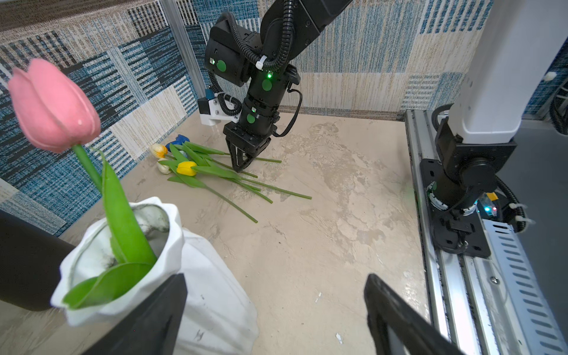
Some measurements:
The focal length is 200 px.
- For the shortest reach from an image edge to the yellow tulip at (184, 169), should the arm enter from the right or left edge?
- left
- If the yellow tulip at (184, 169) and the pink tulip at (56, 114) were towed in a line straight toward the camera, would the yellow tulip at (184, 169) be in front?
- no
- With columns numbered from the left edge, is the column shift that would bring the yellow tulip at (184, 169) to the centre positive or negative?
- positive
